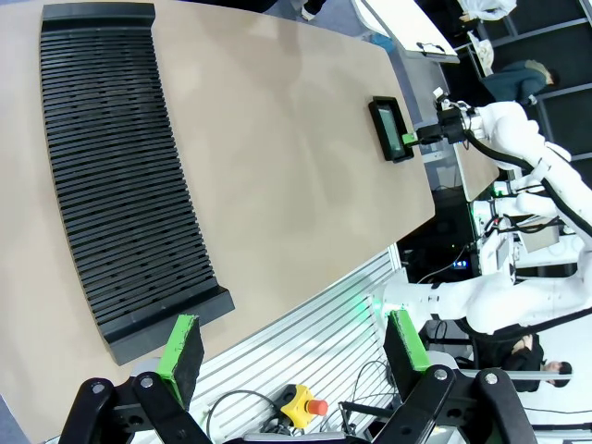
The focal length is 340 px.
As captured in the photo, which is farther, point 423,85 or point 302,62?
point 423,85

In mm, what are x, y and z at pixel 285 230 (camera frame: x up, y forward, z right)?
(-7, 595, -18)

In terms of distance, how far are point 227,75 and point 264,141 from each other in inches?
5.50

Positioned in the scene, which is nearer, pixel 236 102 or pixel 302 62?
pixel 236 102

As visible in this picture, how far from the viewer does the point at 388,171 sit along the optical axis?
0.88m

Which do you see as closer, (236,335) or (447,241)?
(236,335)

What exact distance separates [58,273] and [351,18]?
2.97 meters

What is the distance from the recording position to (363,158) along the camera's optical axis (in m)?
0.80

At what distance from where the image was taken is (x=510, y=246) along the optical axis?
7.824 feet

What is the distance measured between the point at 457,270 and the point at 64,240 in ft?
9.31

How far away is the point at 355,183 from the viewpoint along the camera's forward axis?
2.500ft

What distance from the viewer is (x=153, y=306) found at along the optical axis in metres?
0.39

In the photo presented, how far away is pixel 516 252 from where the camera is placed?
267.3cm

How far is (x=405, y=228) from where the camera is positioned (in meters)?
0.90

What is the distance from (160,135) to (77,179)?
0.13 m

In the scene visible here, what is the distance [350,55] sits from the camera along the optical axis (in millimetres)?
842

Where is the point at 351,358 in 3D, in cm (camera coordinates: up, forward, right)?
(-37.9, 91.1, 16.0)

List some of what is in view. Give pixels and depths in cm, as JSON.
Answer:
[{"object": "tray", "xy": [381, 125], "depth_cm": 85.4}]
